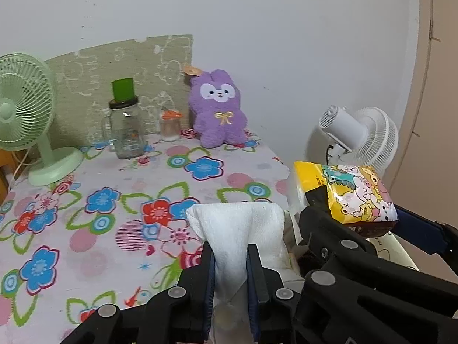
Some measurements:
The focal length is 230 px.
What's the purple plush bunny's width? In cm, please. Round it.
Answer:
12
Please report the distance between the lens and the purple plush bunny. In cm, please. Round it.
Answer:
52
